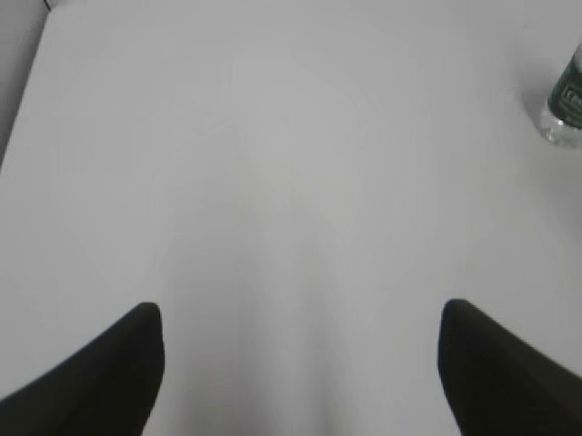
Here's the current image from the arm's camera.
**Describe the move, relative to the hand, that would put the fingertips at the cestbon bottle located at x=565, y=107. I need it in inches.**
About 8.8 inches right, 0.6 inches up and 11.1 inches forward.

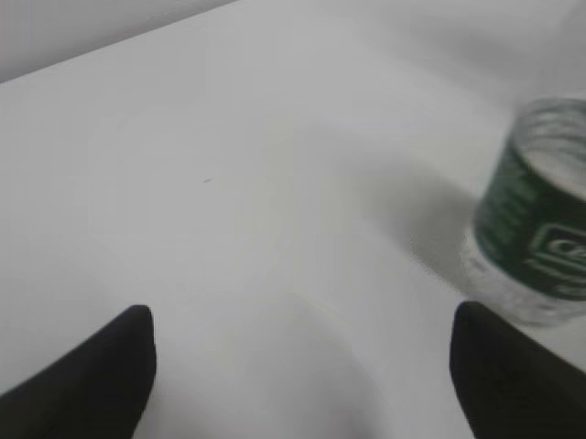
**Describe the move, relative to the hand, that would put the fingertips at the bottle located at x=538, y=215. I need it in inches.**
About 3.1 inches right, 0.7 inches up and 1.6 inches forward.

